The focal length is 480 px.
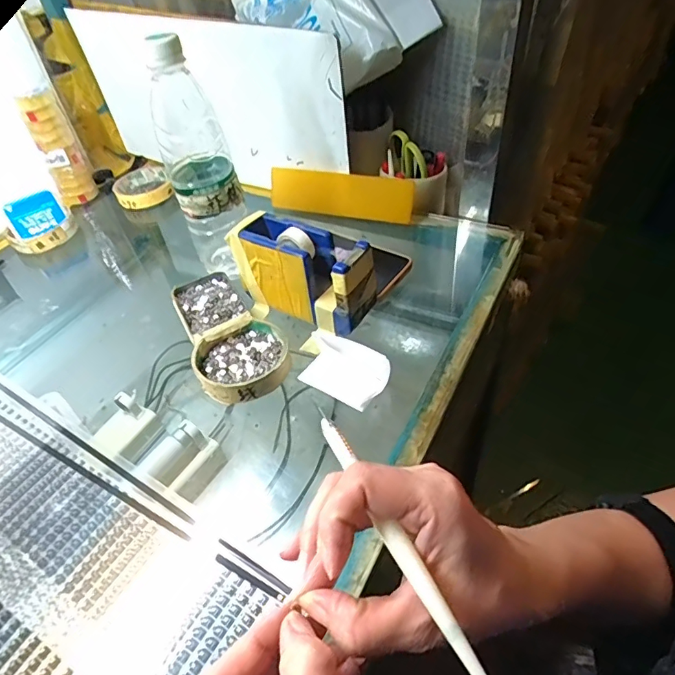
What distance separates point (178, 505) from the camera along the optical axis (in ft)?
1.082

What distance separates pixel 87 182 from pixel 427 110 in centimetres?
49.5

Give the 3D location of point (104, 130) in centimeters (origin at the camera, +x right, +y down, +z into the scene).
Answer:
(-37.1, -32.9, 76.1)

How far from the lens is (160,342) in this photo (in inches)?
28.25

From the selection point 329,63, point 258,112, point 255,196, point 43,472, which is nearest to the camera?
point 43,472

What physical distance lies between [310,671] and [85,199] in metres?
0.722

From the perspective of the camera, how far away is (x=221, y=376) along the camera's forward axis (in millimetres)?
413

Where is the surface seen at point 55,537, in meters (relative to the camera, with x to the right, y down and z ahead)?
(-0.191, 0.136, 0.324)

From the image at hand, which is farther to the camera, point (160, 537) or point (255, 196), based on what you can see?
point (255, 196)

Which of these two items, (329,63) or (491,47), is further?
(329,63)

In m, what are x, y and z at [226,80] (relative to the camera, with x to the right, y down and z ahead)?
(-0.136, -0.316, 0.587)

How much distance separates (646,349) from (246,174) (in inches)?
55.44

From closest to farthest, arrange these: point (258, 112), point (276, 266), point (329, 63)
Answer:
point (276, 266) < point (329, 63) < point (258, 112)

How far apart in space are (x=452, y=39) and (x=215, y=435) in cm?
53.8

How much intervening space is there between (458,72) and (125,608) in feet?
1.951

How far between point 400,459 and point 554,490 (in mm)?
961

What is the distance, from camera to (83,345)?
74.4 centimetres

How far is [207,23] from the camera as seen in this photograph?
0.546 m

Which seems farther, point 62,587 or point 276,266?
point 276,266

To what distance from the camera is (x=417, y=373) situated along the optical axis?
0.666 m

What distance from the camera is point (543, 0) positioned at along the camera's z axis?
1.481ft

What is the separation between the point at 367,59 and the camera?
52.5 cm

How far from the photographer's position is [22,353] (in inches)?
28.94
